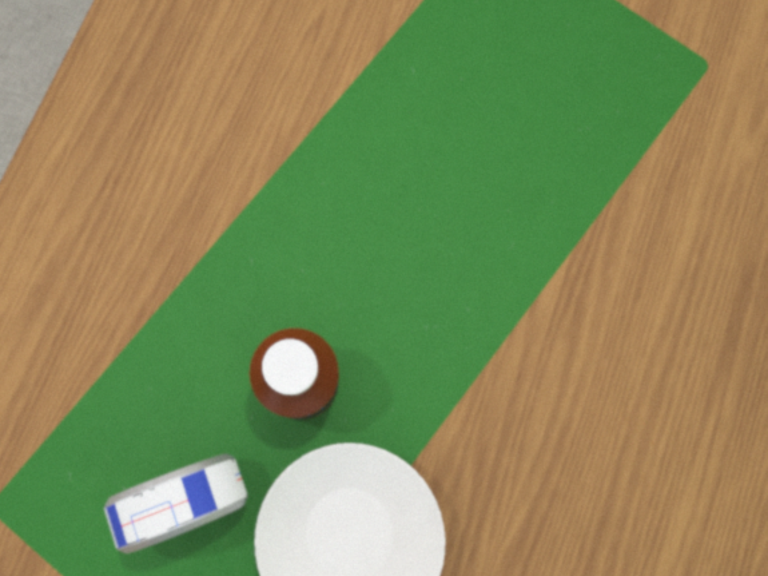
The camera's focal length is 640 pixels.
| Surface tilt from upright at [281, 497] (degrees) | 44 degrees |
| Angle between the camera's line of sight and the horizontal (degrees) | 77 degrees |
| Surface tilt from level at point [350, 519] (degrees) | 0 degrees |
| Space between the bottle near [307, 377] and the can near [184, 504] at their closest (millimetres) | 39 millimeters |
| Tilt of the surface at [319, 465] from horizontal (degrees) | 45 degrees |
